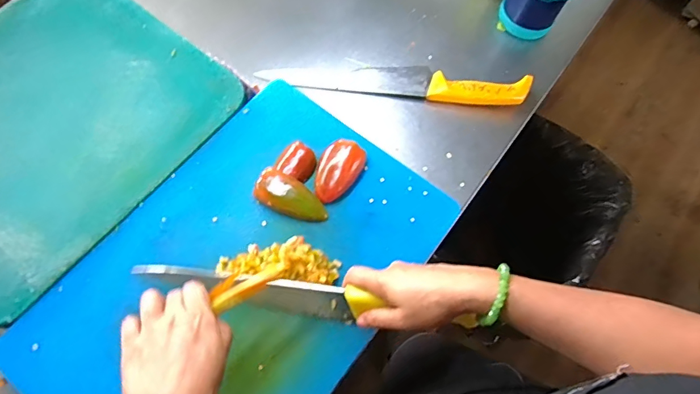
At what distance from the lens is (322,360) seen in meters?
0.487

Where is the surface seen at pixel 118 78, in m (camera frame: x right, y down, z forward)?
(-0.295, -0.152, 0.581)

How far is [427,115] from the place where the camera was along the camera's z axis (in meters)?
0.614

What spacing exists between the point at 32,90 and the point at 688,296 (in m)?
1.641

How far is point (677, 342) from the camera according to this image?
0.331 meters

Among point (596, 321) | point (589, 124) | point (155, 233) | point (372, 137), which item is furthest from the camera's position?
point (589, 124)

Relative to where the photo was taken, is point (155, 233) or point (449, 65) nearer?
point (155, 233)

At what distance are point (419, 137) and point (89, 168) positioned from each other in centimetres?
40.8

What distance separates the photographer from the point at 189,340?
1.203 ft

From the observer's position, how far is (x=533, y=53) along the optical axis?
682mm

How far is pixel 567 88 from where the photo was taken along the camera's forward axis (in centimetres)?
154.5

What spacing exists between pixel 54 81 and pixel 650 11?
5.762 feet

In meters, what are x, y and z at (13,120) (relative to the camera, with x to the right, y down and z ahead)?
(-0.406, -0.093, 0.553)

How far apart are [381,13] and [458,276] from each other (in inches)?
17.63

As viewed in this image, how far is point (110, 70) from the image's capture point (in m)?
0.584

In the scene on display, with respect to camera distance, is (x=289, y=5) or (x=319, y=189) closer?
(x=319, y=189)

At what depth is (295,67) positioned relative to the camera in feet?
2.081

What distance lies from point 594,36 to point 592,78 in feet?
0.452

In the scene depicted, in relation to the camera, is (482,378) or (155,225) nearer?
(155,225)

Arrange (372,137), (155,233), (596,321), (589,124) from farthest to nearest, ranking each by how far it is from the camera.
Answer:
(589,124)
(372,137)
(155,233)
(596,321)

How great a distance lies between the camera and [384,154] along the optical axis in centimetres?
57.7

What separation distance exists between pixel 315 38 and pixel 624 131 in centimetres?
137.2

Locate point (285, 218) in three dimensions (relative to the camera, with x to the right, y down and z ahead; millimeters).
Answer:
(-76, 25, 539)
